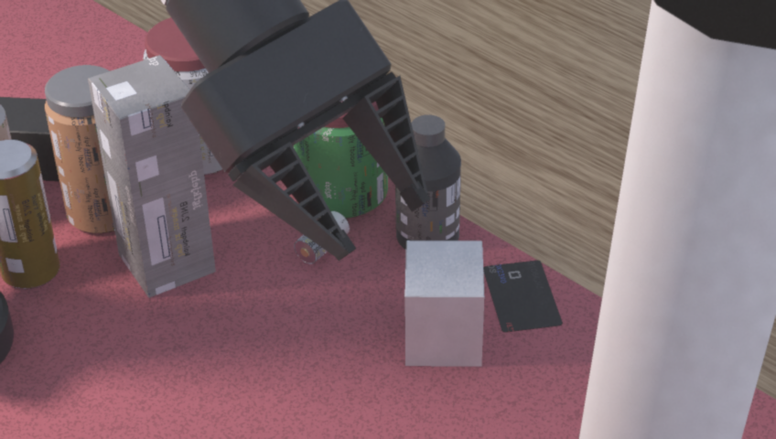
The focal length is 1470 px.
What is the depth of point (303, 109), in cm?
87.2
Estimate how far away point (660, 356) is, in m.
0.659
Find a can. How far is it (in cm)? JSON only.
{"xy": [25, 219], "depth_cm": 126.3}
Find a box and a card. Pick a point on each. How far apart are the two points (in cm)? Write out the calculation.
Box: pixel (153, 175), depth ≈ 122.8 cm
Card: pixel (522, 296), depth ≈ 129.9 cm
Offset in the image plane ≈ 33.2 cm
Depth offset = 129.9 − 122.8 = 7.1 cm
Distance = √(offset in the image plane² + depth offset²) = √(33.2² + 7.1²) = 34.0 cm
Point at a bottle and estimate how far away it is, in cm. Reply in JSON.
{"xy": [438, 184], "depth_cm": 129.1}
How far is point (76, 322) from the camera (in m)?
1.283
